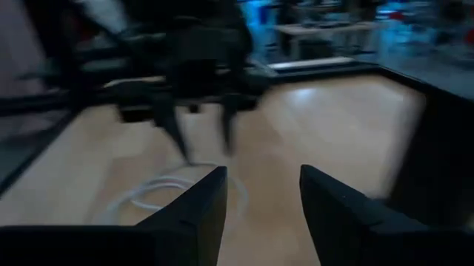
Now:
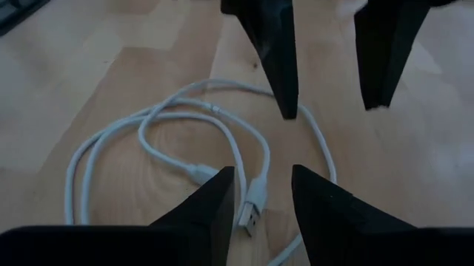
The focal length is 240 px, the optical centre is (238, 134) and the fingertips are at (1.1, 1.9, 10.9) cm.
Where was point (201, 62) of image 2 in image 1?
[163, 156]
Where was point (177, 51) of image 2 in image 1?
[147, 153]
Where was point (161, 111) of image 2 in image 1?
[146, 186]
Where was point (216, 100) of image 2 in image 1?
[176, 174]
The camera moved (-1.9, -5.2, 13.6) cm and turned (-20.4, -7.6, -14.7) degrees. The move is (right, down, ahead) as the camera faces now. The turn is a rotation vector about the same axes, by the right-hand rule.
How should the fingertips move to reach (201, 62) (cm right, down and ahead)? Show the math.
Match in image 1: (163, 156)
Lens distortion: small
Without the rotation = (163, 156) rotated by (20.4, 7.6, 14.7) degrees = (202, 54)
Disparity in y = 54 - 62 = -8 px, too small to triangulate
Estimated depth ≈ 21.9 cm
Right of the camera = (x - centre x) * depth / focal length = (201 - 238) * 21.9 / 240 = -3.4 cm
Down from the camera = (y - centre y) * depth / focal length = (62 - 134) * 21.9 / 240 = -6.6 cm
From the fingertips = (right, down, depth) - fingertips = (-3.4, -6.6, 21.9) - (1.1, 1.9, 10.9) = (-4.5, -8.5, 11.0) cm
Between the fingers? no
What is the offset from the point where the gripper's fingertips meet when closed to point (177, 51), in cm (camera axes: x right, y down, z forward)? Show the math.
Match in image 1: (147, 153)
Lens distortion: small, but the shift is too small to rely on once the turn is undone
Estimated depth ≈ 22.8 cm
Right of the camera ≈ -5.9 cm
Down from the camera ≈ -8.0 cm
From the fingertips = (right, down, depth) - fingertips = (-5.9, -8.0, 22.8) - (1.1, 1.9, 10.9) = (-7.0, -9.9, 11.9) cm
Between the fingers? no
